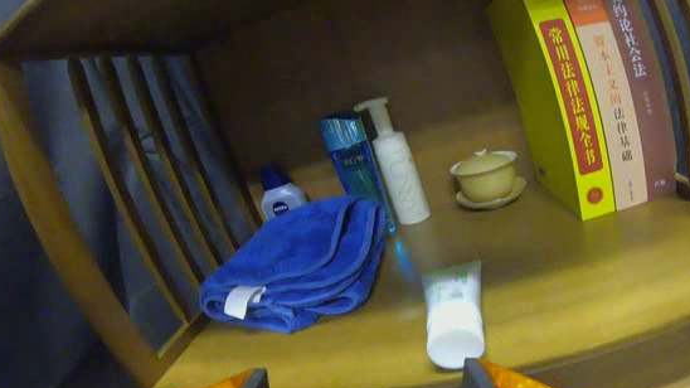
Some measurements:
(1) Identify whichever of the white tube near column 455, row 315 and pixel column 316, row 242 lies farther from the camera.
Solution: pixel column 316, row 242
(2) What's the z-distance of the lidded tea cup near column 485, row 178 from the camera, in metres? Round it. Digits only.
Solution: 0.48
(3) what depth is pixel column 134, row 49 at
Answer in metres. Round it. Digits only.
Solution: 0.43
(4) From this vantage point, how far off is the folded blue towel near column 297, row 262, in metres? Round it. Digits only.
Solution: 0.38
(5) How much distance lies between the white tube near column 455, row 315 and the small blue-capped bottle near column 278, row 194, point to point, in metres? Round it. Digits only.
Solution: 0.37
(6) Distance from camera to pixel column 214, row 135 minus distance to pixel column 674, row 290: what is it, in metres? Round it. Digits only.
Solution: 0.35
